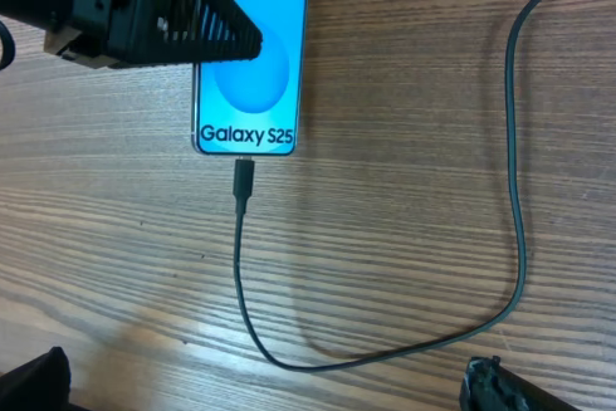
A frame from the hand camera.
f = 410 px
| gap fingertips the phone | 19.2 centimeters |
